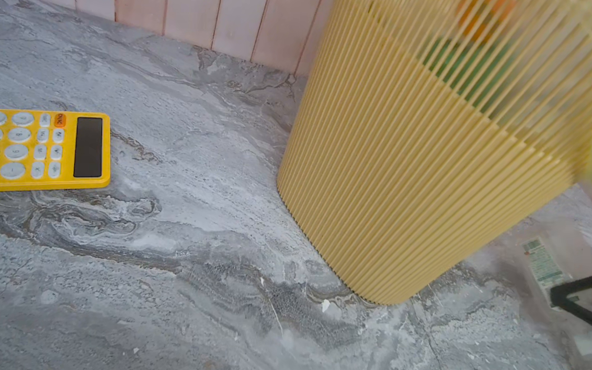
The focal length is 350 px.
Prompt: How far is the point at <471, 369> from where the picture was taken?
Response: approximately 32.4 cm

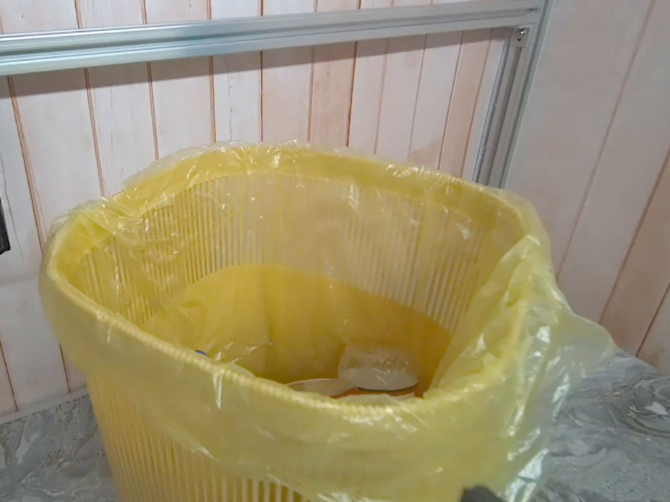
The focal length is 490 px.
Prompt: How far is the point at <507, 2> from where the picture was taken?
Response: approximately 69.6 cm

